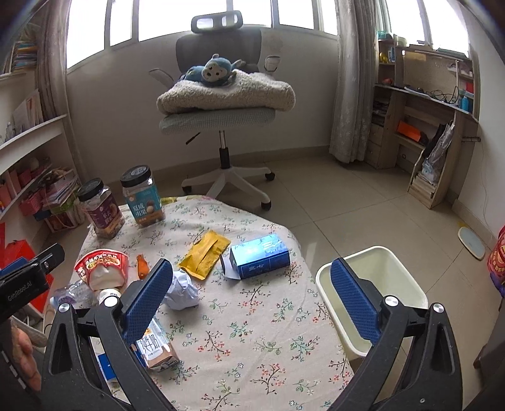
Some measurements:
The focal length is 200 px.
Q1. Which way along the image's horizontal axis does the blue box at (255, 257) need to go to meet the blue-label jar at (141, 194)? Reply with left or right.
A1. left

Q2. In this photo, with respect to the white bin at (376, 264), does the blue box at (255, 257) appear left or right?
A2. left

Q3. Based on the image, is the blue box at (255, 257) less than 4 cm across?
A3. no

